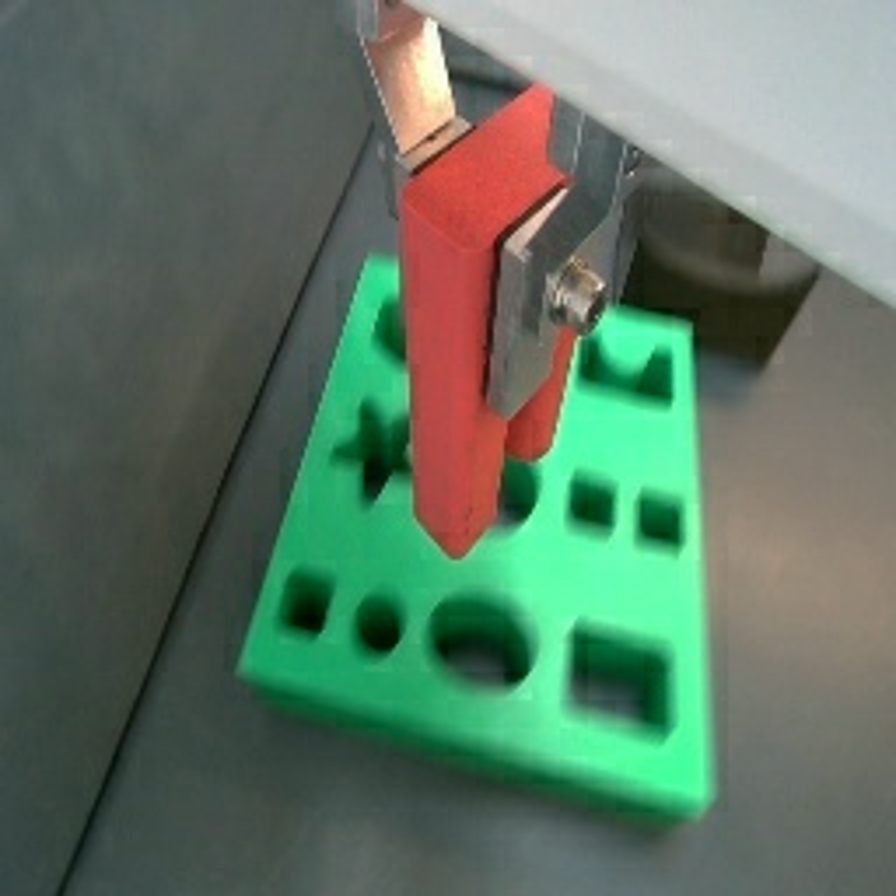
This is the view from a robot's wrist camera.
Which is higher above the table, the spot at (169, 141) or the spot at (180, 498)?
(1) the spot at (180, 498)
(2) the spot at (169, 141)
2

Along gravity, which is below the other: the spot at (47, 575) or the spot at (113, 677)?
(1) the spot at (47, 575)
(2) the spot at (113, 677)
2

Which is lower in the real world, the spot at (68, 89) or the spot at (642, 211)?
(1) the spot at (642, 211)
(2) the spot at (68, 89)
1

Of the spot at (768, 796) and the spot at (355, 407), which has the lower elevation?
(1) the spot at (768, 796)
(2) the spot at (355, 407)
1

